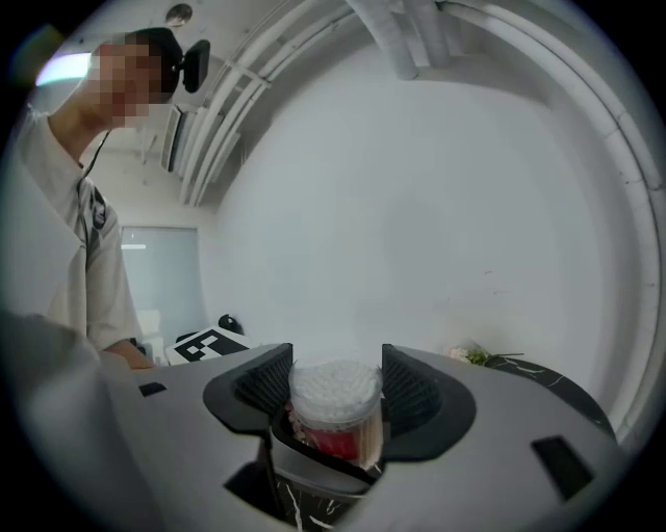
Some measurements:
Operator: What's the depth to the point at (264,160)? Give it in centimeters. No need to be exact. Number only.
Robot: 120
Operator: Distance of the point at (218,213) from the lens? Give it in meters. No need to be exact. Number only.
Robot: 2.01
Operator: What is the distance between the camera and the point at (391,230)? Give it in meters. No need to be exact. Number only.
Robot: 0.63
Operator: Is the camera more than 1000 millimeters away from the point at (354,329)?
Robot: no
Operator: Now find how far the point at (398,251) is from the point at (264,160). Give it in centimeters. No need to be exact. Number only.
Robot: 140
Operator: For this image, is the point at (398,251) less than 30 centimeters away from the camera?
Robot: no
